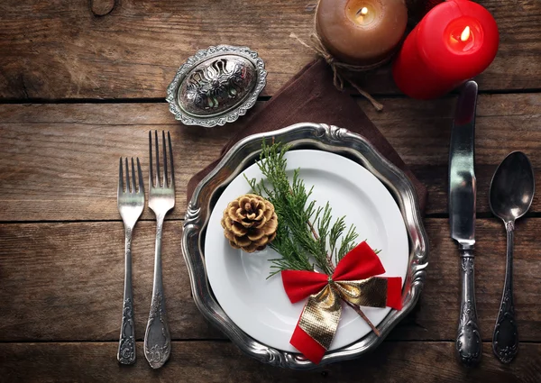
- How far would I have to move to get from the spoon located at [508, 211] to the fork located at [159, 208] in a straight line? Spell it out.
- thirty-one centimetres
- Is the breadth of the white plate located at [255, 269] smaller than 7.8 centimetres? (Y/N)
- N
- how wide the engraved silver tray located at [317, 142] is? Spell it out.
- twenty centimetres
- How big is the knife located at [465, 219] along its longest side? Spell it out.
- twenty-four centimetres
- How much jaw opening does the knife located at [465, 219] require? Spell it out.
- two centimetres
